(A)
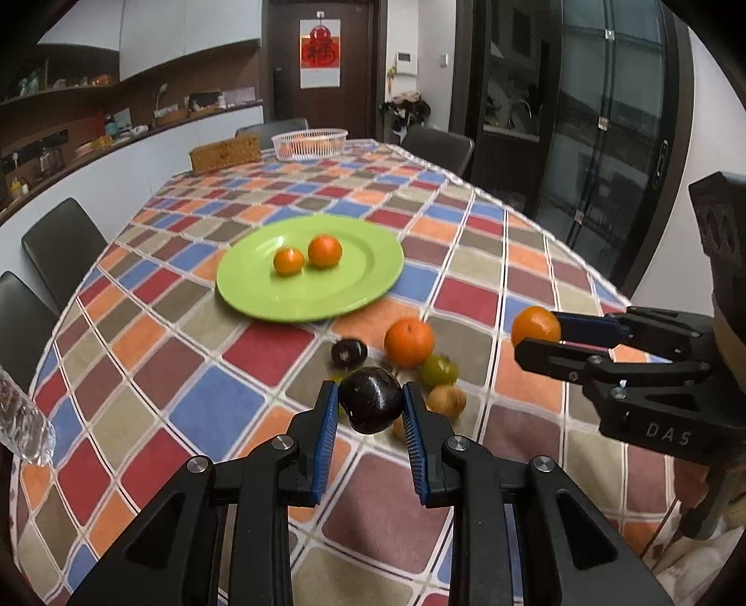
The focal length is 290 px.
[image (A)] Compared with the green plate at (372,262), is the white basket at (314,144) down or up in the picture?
Up
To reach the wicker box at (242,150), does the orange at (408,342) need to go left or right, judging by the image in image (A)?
Left
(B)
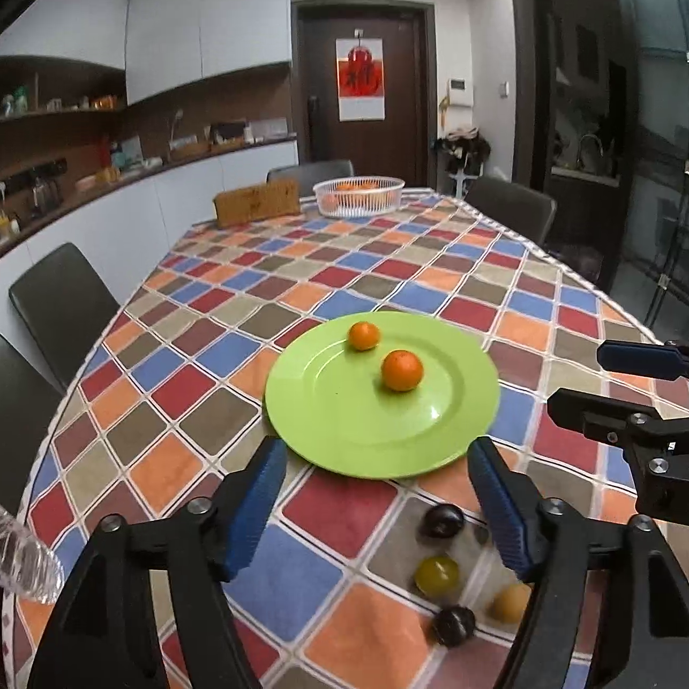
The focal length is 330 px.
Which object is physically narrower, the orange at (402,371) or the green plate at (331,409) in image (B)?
The orange
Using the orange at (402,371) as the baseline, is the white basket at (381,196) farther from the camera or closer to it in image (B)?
Farther
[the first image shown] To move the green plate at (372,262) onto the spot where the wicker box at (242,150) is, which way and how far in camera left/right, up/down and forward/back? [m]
0.434m to the left / 0.500m up / 0.455m forward
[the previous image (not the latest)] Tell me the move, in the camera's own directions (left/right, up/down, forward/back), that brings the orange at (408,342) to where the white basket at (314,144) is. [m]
0.203m to the left / 0.568m up / 0.568m forward
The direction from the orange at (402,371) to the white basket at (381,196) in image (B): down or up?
Up
